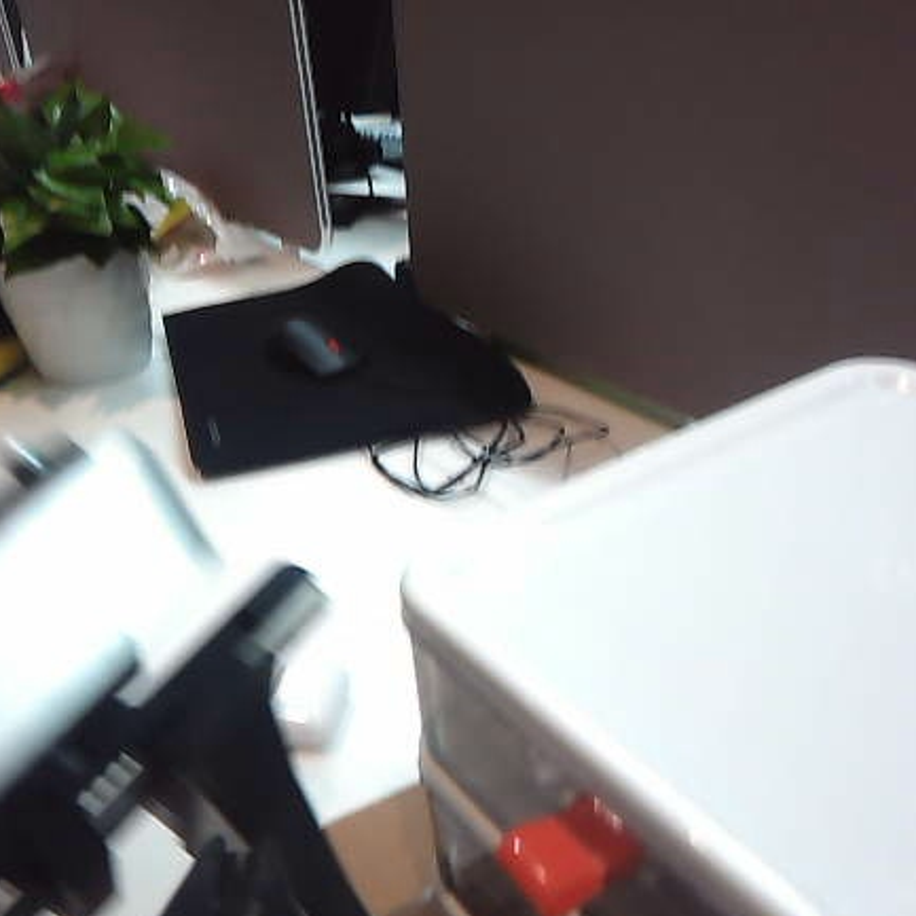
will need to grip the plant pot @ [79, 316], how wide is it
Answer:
approx. 128 millimeters
